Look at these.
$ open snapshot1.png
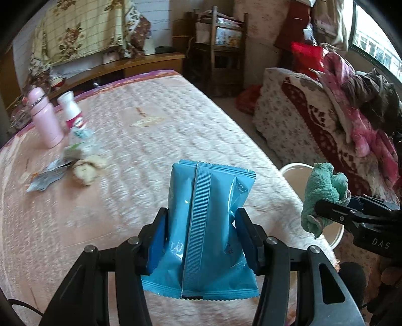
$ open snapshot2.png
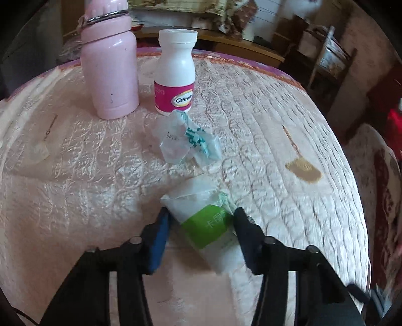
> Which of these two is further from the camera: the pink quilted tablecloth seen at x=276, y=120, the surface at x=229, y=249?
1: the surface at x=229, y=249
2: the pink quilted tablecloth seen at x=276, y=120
2: the pink quilted tablecloth seen at x=276, y=120
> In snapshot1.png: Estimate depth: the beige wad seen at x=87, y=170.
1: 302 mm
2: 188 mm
2: 188 mm
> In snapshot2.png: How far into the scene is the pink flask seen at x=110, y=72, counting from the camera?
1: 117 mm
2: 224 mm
1: 117 mm
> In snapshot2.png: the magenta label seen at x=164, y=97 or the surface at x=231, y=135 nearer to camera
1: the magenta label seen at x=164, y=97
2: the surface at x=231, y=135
1: the magenta label seen at x=164, y=97
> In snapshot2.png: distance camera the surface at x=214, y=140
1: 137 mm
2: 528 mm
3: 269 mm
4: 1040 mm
1: 137 mm
